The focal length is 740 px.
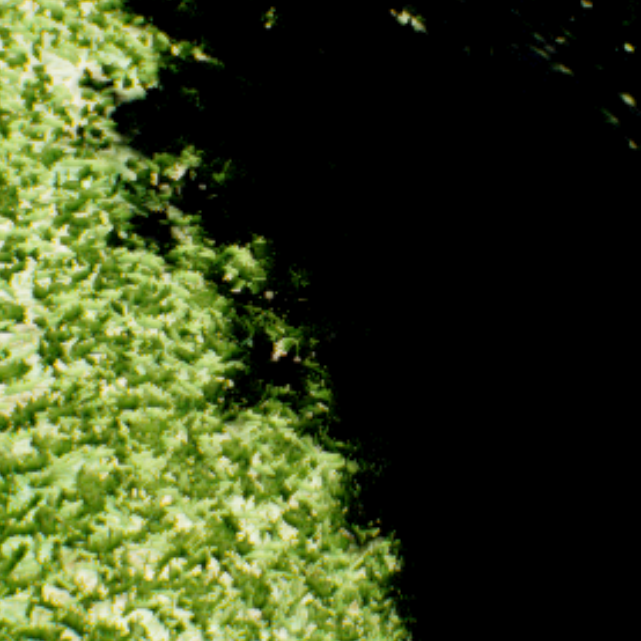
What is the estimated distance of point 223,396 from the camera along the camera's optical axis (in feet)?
10.8

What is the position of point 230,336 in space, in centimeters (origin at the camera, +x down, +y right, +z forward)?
(6, -41, 352)

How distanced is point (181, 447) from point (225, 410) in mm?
300

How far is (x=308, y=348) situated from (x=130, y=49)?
8.94 feet

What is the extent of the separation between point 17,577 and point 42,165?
2168mm

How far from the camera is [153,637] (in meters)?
2.56

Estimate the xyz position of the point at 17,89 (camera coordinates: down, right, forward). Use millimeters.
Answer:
(-1350, -1729, 4388)

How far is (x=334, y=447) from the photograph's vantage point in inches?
127

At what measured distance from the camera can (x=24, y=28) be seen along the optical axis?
191 inches

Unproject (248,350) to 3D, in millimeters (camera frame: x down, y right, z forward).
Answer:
(126, -318, 3472)

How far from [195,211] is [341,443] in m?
1.59

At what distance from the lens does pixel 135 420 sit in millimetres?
3063

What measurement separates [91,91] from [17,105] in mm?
532

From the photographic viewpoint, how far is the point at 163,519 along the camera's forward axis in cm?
281

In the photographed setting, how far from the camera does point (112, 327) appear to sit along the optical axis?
341 cm

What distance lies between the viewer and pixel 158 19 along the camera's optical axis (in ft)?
18.1

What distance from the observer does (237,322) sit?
11.6 ft

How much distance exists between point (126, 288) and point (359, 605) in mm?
1737
